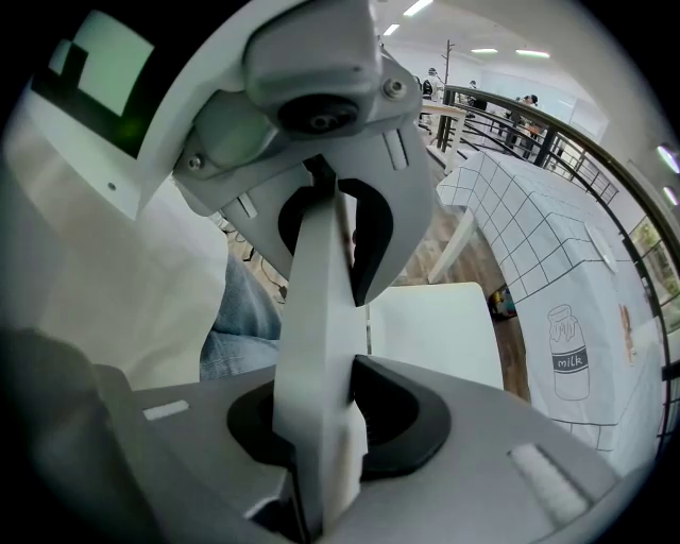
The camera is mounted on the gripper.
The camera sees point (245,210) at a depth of 6.5 cm.
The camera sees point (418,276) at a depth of 93.6 cm.
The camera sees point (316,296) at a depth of 6.7 cm.
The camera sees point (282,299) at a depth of 100.2 cm.
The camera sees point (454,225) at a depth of 108.4 cm.
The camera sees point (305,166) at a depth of 5.4 cm.
